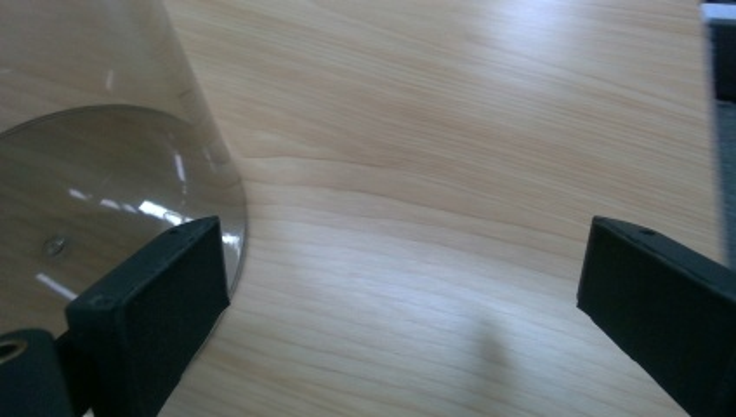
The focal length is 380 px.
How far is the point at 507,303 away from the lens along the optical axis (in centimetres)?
13.7

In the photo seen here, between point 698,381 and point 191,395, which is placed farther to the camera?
point 191,395

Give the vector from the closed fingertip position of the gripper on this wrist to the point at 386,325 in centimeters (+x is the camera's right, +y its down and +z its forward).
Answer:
(-0.2, 3.5, 2.2)

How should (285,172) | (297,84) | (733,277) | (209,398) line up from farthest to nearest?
(297,84) > (285,172) > (209,398) > (733,277)

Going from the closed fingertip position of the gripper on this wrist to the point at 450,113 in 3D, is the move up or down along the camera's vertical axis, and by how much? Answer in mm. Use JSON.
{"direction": "up", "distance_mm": 51}

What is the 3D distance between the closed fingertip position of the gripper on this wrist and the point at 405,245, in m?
0.036

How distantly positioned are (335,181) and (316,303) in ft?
0.168

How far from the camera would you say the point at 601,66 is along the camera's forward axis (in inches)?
7.48

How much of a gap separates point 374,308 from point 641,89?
169mm

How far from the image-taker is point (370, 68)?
189 mm

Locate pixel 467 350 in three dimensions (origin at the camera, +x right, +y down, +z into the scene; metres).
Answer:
(0.035, 0.049, 0.131)

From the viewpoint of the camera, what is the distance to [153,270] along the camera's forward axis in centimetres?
6.5

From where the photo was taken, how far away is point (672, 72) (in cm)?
18.8

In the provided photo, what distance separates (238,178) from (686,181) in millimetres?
191

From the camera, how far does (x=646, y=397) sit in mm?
124

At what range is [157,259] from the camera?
0.068 metres

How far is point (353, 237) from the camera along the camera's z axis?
149 mm

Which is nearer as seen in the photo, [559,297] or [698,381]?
[698,381]

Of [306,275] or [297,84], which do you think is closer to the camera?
[306,275]

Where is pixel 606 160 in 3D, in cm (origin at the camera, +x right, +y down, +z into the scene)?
(10.5, -2.1, 16.5)

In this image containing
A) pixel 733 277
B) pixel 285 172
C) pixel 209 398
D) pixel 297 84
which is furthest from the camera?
pixel 297 84

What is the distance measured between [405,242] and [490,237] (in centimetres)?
3.4

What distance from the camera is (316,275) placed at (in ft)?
0.465

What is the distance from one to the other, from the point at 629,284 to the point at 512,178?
0.090 meters

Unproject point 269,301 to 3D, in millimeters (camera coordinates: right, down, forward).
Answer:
(-35, 34, 137)

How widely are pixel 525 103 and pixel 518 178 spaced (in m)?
0.043

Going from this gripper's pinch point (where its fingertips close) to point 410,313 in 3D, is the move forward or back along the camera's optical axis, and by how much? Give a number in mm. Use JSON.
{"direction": "forward", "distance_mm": 23}
